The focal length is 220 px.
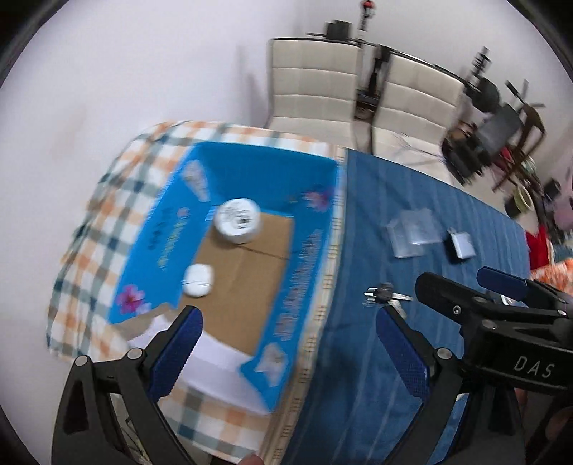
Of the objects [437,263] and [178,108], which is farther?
[178,108]

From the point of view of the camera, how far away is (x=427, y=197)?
392mm

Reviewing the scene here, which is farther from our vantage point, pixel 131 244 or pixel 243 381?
pixel 131 244

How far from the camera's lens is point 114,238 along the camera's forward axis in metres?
0.37

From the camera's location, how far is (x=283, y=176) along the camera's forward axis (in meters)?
0.33

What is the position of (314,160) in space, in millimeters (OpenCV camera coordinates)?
(39, -118, 295)

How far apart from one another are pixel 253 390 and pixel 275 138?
47.7 centimetres

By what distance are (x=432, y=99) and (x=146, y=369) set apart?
1.17 metres

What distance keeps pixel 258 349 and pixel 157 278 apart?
184mm

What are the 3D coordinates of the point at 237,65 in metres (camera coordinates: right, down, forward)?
(-0.216, -0.775, 0.707)

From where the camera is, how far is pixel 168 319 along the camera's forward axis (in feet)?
0.97

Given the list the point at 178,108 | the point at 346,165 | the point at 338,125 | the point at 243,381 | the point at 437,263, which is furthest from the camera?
the point at 338,125

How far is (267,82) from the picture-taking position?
103.9 cm

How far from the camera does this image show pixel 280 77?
75.9cm

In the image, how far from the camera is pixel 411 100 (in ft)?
2.36

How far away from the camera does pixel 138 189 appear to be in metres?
0.40

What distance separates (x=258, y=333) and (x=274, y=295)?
0.210 feet

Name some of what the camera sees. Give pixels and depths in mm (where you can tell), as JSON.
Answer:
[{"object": "open blue cardboard box", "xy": [307, 257], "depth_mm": 289}, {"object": "clear plastic box", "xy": [414, 232]}, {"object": "small white case", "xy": [198, 279], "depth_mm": 317}, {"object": "checked cloth", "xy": [118, 200], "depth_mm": 393}, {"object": "small white block", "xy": [461, 244], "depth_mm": 326}, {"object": "white round jar", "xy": [238, 220], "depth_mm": 333}]
